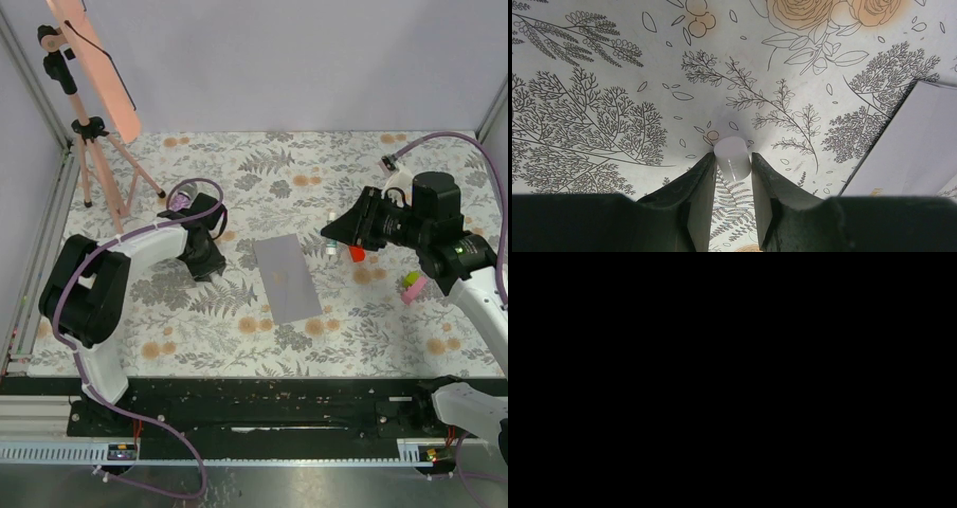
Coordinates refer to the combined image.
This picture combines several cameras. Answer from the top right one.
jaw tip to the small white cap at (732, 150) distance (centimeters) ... 1.3
